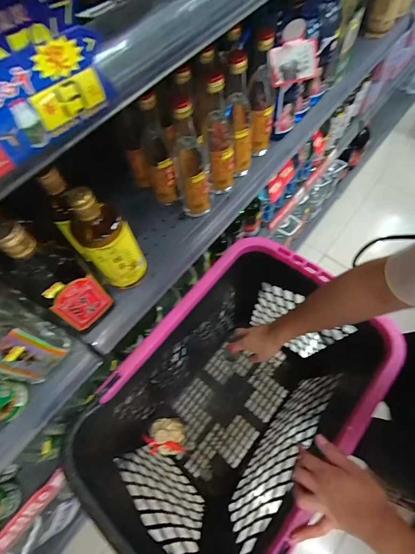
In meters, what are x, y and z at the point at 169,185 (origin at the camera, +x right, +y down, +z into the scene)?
(-0.070, -0.167, 0.541)

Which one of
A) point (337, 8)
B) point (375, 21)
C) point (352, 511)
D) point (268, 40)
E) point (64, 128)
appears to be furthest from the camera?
point (375, 21)

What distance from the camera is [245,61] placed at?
428mm

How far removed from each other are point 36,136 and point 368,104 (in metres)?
1.220

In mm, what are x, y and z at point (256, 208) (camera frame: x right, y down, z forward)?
(134, -185, 808)

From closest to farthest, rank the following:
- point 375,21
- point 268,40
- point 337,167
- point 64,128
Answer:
point 64,128 < point 268,40 < point 375,21 < point 337,167

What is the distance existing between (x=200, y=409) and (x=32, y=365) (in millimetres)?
619

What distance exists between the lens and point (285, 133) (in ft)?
2.058

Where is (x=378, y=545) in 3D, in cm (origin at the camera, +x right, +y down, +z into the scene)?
(20.9, 32.7, 36.1)

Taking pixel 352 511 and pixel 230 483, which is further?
pixel 230 483

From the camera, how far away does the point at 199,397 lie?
913mm

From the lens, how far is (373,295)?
1.300 feet

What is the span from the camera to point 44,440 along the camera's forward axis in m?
0.599

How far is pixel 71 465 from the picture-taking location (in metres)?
0.470

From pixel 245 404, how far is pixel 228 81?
0.822 meters

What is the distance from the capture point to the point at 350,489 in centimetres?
40.4

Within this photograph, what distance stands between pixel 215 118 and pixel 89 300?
0.342 m

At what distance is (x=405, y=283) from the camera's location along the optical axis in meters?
0.319

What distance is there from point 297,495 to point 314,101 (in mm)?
760

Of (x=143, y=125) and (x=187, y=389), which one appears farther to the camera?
(x=187, y=389)

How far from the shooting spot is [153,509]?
55.3 centimetres

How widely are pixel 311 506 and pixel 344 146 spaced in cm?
123.3

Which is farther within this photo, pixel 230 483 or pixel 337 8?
pixel 230 483
